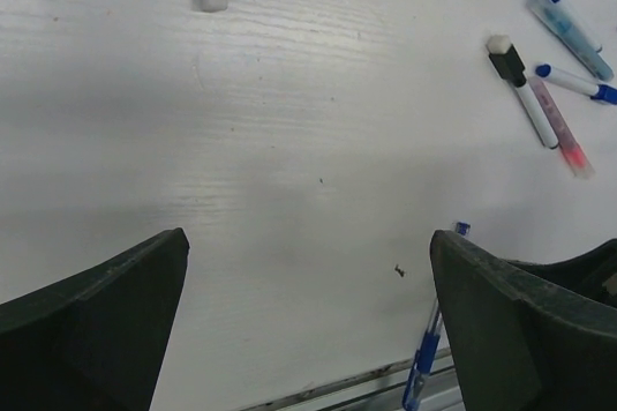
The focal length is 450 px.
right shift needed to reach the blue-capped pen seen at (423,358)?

yes

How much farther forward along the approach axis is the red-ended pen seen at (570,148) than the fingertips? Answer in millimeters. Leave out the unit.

166

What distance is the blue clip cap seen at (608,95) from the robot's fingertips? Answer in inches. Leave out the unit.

12.9

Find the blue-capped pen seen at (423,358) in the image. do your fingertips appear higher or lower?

higher

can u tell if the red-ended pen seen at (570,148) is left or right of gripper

right

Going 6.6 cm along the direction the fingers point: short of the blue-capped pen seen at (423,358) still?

no

